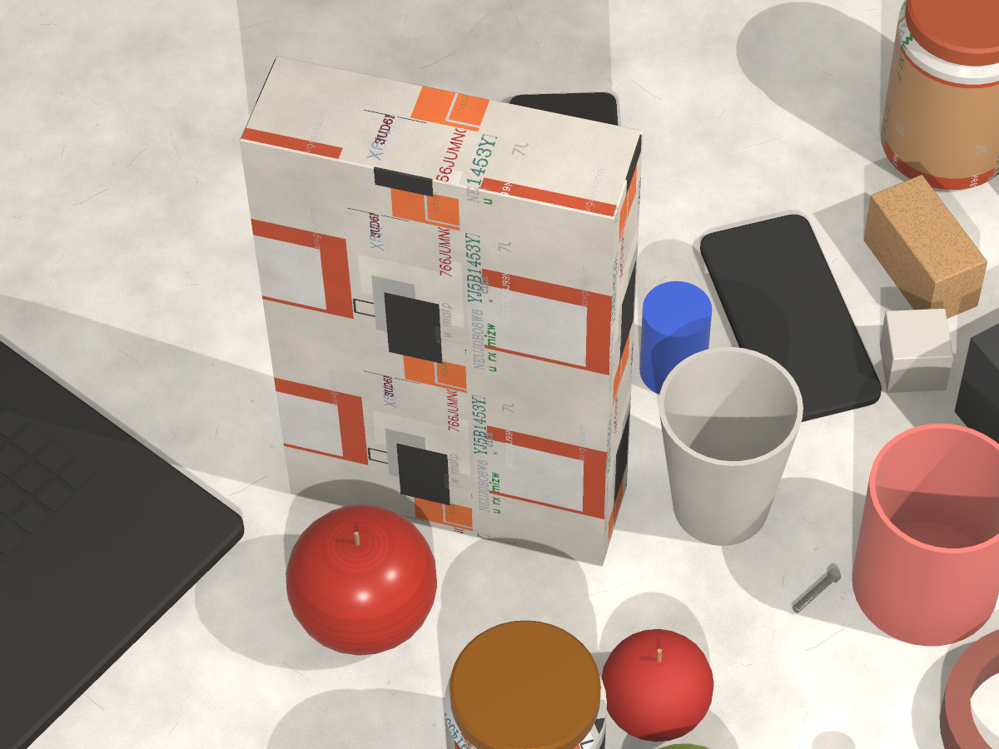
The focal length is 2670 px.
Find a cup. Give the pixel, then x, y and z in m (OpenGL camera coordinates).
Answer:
(727, 426), at (0.131, -0.030, -1.532)

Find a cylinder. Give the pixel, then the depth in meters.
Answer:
(672,329), 1.544 meters

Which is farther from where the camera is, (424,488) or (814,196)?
(814,196)

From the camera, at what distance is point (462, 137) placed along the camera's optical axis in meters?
1.293

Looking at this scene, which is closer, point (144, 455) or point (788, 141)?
point (144, 455)

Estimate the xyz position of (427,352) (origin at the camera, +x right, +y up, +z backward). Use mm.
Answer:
(-38, 12, -1397)

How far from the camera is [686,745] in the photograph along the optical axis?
55.15 inches

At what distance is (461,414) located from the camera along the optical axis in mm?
1437

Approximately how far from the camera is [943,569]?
1424mm

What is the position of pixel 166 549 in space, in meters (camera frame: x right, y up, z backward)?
(-0.190, -0.100, -1.522)

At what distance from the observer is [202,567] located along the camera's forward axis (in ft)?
4.976

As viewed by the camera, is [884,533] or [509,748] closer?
[509,748]

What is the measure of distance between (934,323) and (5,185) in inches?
23.15

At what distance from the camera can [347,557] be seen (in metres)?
1.442

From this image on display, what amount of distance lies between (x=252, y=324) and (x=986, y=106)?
462 mm

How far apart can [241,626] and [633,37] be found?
500 millimetres

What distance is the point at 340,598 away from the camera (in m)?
1.438

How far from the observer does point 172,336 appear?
162.2 centimetres

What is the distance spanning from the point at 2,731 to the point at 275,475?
0.222m
